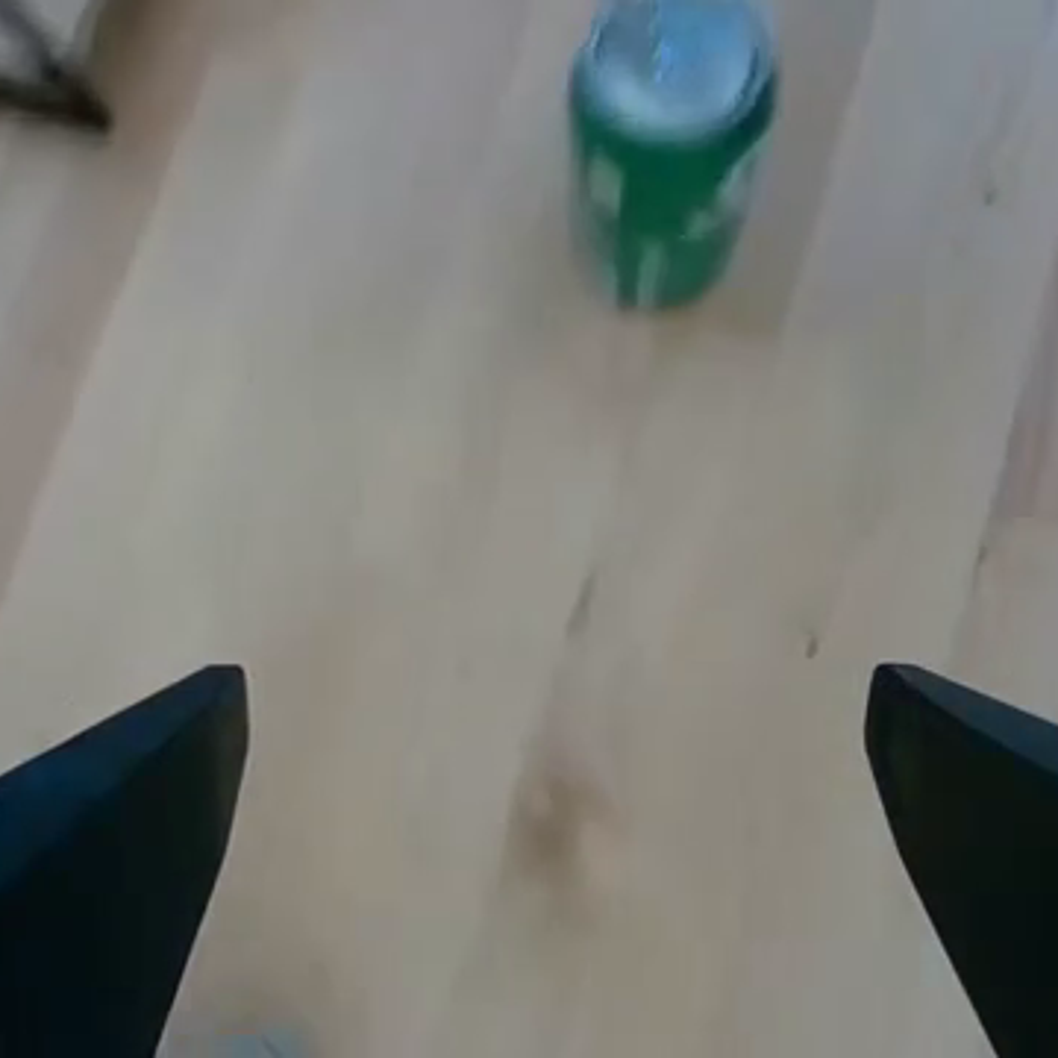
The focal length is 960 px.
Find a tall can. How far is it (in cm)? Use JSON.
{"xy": [674, 63], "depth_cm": 28.0}
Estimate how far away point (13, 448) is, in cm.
41.8
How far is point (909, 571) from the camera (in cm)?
36.1
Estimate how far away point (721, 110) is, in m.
0.278
